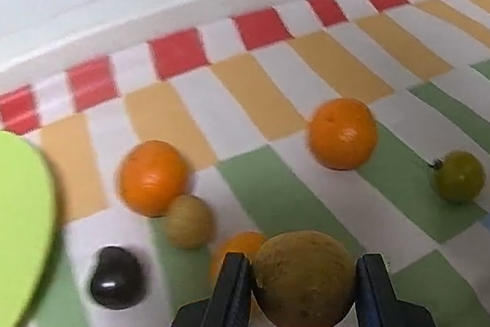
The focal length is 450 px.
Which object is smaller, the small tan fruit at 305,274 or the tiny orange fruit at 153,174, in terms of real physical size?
The small tan fruit
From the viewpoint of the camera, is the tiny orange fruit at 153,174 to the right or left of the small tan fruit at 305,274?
Left
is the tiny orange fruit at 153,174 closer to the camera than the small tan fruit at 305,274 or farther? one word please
Farther
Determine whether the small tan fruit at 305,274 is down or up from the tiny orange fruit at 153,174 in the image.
Down
